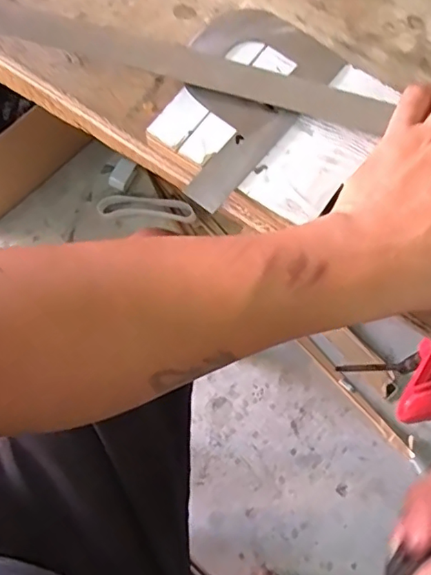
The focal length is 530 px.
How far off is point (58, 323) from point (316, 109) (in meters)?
0.213

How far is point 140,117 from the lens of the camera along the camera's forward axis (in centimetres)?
35.9

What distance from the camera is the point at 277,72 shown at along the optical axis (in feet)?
1.142

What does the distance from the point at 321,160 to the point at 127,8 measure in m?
0.187

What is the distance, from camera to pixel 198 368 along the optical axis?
0.894 ft

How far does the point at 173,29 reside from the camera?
0.372 meters

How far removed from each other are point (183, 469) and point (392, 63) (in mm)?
399

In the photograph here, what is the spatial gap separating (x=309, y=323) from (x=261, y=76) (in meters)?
0.177

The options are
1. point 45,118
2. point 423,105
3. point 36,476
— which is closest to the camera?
point 423,105

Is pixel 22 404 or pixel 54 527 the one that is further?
pixel 54 527

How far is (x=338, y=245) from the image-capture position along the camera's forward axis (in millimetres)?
261

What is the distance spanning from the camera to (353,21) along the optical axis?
0.381 m

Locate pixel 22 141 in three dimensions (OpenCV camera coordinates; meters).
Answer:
(-0.371, -0.281, 1.016)

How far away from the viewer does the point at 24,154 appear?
41.46 inches

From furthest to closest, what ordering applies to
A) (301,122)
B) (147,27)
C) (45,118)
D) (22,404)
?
(45,118) > (147,27) > (301,122) > (22,404)

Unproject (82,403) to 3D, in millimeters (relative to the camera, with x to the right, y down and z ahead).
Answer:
(-67, 58, 268)

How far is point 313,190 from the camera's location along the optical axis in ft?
1.062

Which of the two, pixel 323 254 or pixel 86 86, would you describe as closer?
pixel 323 254

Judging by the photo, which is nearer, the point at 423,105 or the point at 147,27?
the point at 423,105

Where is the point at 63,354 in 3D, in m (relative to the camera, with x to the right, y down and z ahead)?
(-0.070, 0.031, 0.245)

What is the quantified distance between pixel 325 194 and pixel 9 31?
0.806 ft

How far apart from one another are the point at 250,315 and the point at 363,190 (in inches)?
3.72

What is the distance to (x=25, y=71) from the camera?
370mm
